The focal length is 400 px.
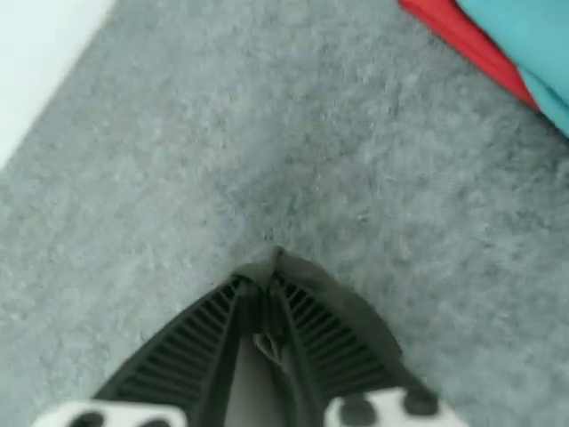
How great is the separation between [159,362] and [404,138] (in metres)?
0.21

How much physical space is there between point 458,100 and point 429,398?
216 mm

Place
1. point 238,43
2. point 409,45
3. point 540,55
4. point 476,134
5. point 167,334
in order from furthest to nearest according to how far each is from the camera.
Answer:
point 238,43
point 409,45
point 476,134
point 540,55
point 167,334

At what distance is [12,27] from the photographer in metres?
0.31

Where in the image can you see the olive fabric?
[353, 305]

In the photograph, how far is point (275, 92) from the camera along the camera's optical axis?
28.3 centimetres

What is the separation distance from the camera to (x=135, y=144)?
30.7cm

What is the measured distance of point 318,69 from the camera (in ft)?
0.91

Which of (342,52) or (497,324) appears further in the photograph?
(342,52)

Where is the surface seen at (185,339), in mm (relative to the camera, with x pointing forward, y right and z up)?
(98, -24, -30)

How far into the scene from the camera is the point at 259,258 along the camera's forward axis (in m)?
0.26

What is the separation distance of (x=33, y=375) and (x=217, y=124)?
224 mm

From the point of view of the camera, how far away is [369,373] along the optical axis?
8.5cm

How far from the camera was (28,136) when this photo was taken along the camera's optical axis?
1.121 ft

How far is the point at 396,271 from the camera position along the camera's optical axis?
9.30 inches

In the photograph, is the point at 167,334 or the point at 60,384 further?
the point at 60,384

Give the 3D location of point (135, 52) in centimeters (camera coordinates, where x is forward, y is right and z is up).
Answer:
(32.8, -12.0, 13.2)

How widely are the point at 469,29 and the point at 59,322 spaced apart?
0.34 metres
